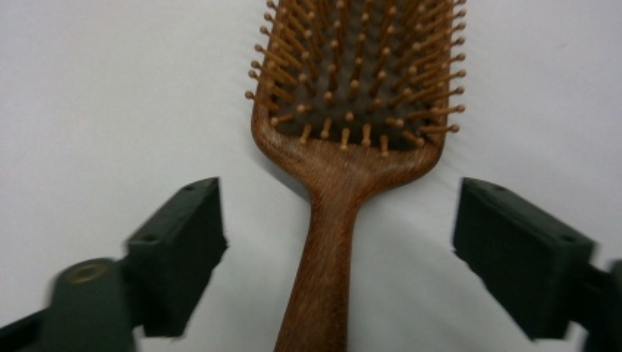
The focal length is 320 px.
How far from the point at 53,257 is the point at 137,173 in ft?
0.159

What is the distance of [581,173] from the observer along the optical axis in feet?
0.465

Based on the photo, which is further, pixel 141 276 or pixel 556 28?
pixel 556 28

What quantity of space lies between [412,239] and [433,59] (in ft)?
0.241

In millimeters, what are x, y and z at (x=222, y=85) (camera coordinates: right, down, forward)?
(-44, -46, 159)

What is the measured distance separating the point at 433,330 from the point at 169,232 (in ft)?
0.357

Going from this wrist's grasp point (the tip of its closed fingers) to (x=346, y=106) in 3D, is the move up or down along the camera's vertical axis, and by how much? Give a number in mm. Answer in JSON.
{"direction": "up", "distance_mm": 38}

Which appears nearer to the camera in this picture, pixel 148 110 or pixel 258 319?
pixel 258 319

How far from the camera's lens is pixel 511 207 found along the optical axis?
74mm

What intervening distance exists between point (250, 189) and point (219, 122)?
3.7 centimetres

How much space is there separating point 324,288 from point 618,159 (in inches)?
5.72

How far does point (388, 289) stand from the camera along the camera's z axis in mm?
129

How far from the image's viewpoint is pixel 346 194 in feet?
0.416

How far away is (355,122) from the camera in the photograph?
0.431 ft

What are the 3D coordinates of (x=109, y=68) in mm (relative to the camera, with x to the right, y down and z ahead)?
(-103, -56, 163)

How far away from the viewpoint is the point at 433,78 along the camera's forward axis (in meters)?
0.123

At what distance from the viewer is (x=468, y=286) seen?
129 millimetres

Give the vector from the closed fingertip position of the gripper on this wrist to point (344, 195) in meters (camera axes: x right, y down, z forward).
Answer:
(0.005, -0.001, 0.014)

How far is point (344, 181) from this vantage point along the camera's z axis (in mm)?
128

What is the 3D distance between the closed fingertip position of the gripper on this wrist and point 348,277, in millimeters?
32

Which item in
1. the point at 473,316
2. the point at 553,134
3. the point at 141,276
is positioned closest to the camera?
the point at 141,276

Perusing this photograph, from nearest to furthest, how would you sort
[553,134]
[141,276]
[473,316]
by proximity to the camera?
[141,276], [473,316], [553,134]

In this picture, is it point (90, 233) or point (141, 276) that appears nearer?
point (141, 276)

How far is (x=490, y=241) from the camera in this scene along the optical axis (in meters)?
0.079

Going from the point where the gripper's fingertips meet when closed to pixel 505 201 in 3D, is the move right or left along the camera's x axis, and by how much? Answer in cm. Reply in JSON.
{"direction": "right", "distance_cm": 3.8}

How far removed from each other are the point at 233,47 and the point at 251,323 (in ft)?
0.435

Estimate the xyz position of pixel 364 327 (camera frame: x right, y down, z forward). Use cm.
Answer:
(2.2, 6.0, 12.5)
